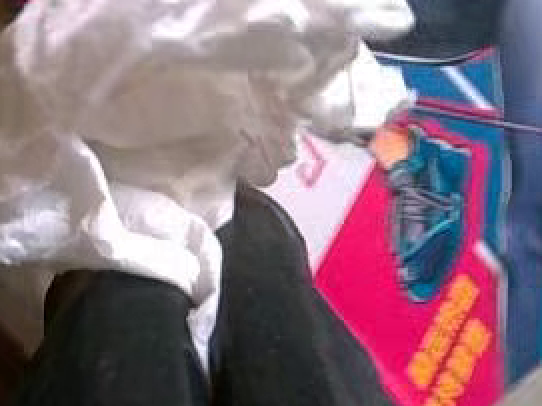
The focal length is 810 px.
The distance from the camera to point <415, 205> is 21.2 centimeters.
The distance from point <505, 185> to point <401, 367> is 5.4 centimeters.
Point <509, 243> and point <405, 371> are 4.2 centimeters apart.
